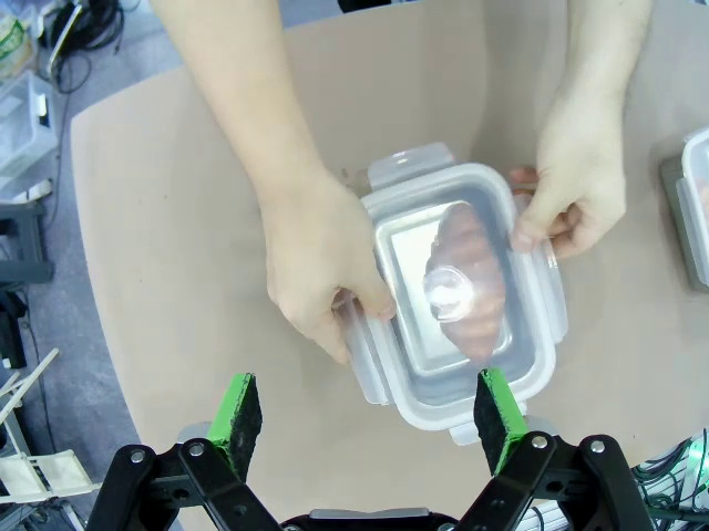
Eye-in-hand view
### Tell me how far it is between the spot at (647, 347) and the orange roll seen at (470, 281). Answer in cm. Digits only.
25.4

### Tell me how far it is between the spot at (245, 190) and the spot at (551, 449). Answer in cm. Digits only.
35.3

### Tell me how far it is between the spot at (38, 370) and the spot at (121, 364). Answer in cm. Digits only.
127.1

### Tell me how far it is between the spot at (675, 392) and the spot at (317, 310). Answer in cm. Digits only.
45.8

### Is the spot at (317, 310) farther from the camera than the orange roll seen at (470, 281), or is it the other way around?
orange roll seen at (470, 281)

